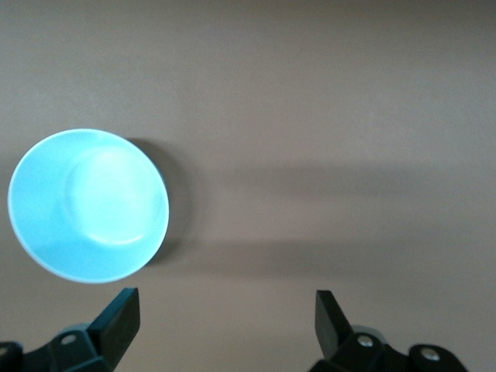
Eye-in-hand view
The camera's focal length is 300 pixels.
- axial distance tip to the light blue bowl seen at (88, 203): 10.5 cm
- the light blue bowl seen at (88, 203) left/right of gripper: left
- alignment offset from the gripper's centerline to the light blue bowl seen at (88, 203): 13.1 cm left, 3.4 cm up
